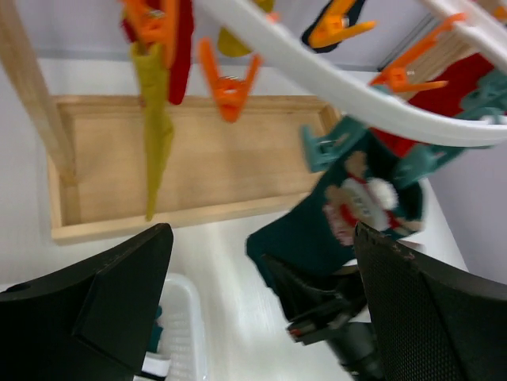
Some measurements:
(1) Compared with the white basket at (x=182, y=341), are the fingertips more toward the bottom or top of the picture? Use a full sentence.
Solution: The fingertips are closer to the top edge than the white basket at (x=182, y=341).
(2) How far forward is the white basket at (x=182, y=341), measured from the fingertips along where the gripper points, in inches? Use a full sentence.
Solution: The fingertips would come level with the white basket at (x=182, y=341) after a forward move of 1.1 in.
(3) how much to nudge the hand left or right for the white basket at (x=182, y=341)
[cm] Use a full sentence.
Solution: The off-center distance of the white basket at (x=182, y=341) from the gripper centerline is 10.1 cm to the left.
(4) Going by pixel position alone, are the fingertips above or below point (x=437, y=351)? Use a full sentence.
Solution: In the frame, the fingertips are above point (x=437, y=351).
